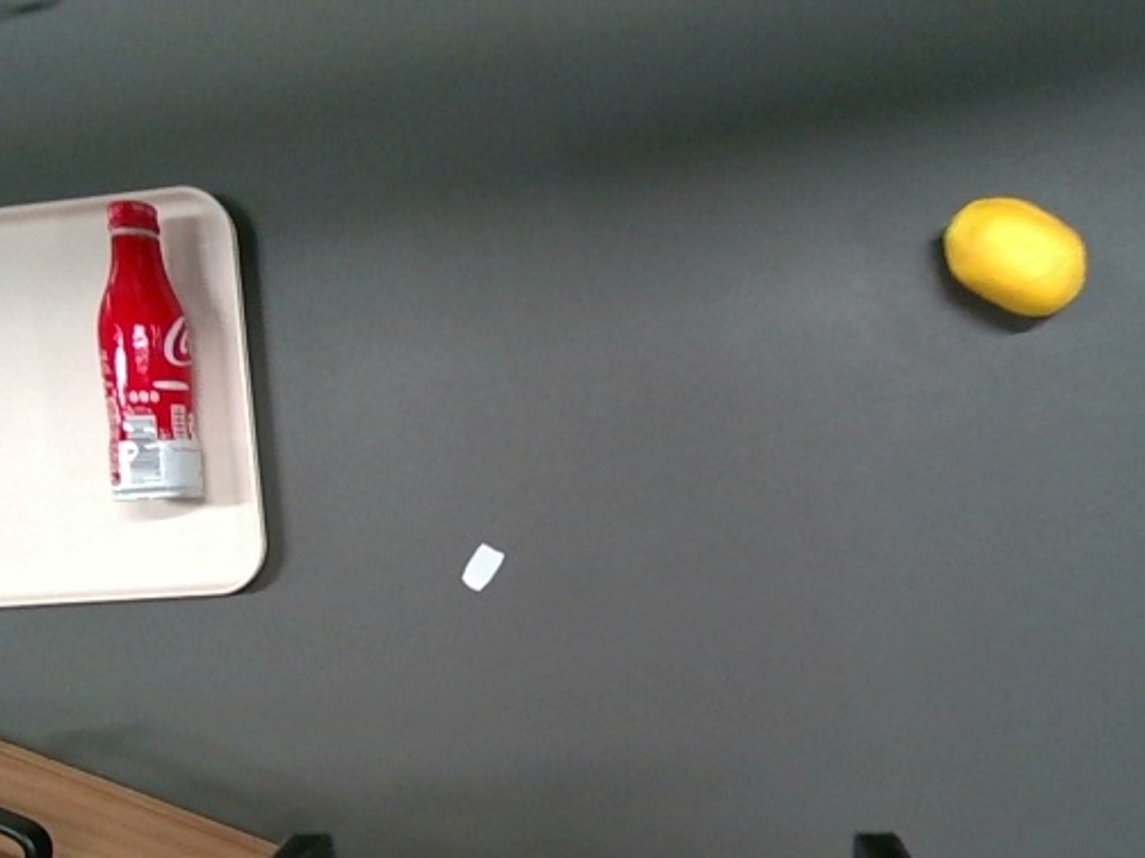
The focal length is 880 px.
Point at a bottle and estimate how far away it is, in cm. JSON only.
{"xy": [156, 455], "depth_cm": 54.8}
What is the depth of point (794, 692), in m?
0.548
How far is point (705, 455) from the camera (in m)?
0.548
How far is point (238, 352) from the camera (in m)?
0.572
